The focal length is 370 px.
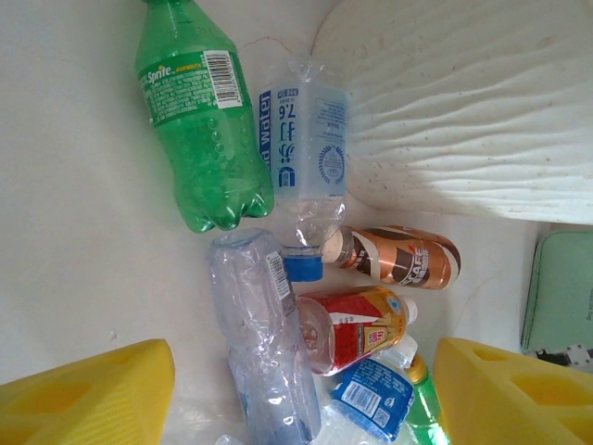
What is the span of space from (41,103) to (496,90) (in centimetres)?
24.9

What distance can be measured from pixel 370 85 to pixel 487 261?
40.0 cm

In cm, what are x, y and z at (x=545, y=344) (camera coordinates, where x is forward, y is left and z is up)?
(60.3, -41.5, -20.5)

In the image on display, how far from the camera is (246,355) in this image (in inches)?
9.30

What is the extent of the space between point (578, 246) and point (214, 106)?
0.68 metres

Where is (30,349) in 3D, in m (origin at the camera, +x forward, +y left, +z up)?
(0.197, 0.146, -0.069)

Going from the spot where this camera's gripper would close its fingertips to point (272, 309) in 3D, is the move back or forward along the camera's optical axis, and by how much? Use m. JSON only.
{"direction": "forward", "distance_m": 0.142}

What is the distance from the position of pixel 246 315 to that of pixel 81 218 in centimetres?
11.4

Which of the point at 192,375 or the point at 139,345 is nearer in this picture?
the point at 139,345

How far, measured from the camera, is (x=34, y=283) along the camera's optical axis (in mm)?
198

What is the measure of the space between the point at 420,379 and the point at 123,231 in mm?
304

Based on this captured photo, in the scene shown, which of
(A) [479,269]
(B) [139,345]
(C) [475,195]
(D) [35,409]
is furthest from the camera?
(A) [479,269]

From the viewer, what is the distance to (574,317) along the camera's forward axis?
58.5 centimetres

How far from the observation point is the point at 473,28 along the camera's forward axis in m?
0.20

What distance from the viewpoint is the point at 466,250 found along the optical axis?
0.50 metres

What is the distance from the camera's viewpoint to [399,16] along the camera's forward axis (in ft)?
0.79

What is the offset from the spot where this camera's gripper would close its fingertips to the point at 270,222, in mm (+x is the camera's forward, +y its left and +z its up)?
(159, 20, 35)

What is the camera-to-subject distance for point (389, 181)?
29.8 cm

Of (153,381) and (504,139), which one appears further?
(504,139)

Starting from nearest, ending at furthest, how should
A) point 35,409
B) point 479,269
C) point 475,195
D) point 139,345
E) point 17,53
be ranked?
point 35,409 → point 139,345 → point 17,53 → point 475,195 → point 479,269

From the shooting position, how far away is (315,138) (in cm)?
25.1

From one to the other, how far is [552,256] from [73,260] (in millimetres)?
723

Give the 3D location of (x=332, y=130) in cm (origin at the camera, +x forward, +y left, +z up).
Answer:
(25.9, -2.5, 6.5)

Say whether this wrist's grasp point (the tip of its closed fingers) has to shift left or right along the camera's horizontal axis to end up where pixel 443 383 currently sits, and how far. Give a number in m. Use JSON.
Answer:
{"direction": "right", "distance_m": 0.035}

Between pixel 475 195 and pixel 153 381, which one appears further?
pixel 475 195

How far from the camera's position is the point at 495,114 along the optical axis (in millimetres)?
202

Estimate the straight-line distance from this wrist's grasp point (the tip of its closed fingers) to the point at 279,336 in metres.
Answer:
0.15
